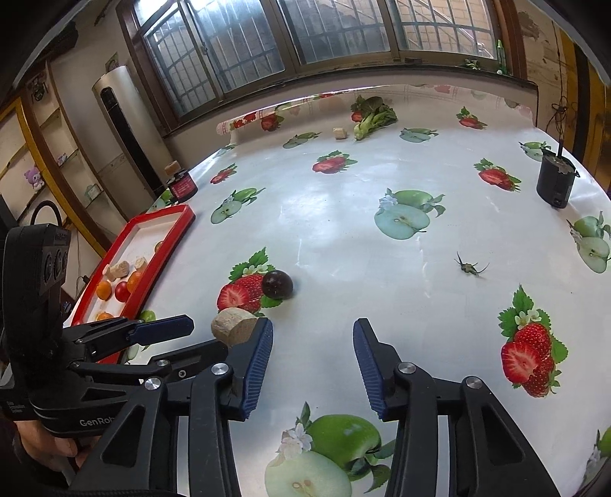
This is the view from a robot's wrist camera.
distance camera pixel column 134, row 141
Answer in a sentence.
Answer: It's about 131.6 centimeters away.
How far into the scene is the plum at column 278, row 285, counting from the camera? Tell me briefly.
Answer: About 20.1 centimeters.
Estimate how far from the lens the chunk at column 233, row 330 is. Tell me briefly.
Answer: Roughly 16.9 centimeters.
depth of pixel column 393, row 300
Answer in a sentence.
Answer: It's 18.2 centimeters away.
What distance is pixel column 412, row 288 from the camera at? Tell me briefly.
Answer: Maybe 18.3 centimeters.
